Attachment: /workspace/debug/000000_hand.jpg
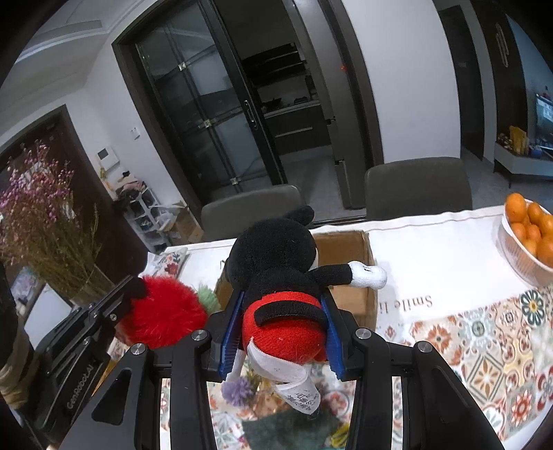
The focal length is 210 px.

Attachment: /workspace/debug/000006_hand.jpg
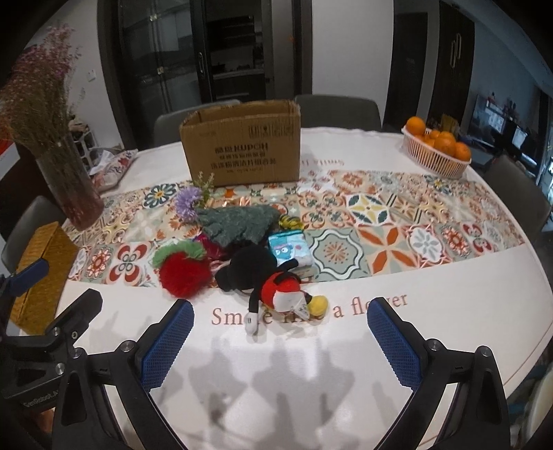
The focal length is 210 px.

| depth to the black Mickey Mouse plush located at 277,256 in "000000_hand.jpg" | 0.122m |
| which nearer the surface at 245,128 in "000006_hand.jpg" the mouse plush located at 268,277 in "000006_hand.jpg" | The mouse plush located at 268,277 in "000006_hand.jpg" |
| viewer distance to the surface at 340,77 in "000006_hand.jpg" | 1.126m |
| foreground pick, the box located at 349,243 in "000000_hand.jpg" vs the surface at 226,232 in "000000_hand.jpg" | The box located at 349,243 in "000000_hand.jpg" |
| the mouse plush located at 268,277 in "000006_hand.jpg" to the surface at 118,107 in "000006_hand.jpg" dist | 1.897m |
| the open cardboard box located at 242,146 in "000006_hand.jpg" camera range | 0.373m |
